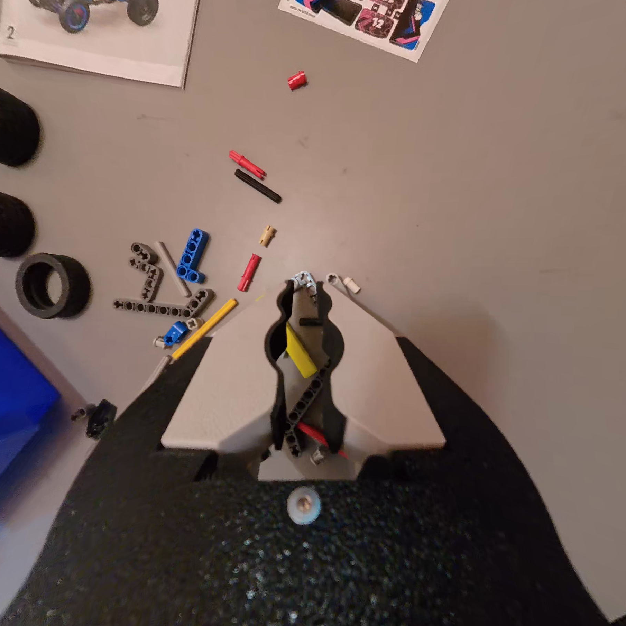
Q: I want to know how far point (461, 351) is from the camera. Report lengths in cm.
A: 15.6 cm
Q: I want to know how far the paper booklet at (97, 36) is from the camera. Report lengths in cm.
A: 17.0 cm
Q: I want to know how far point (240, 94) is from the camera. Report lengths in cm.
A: 16.3 cm
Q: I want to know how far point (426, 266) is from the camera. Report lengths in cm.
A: 15.5 cm
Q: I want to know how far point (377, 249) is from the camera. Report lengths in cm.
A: 15.9 cm
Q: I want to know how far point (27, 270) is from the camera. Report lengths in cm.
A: 17.7 cm
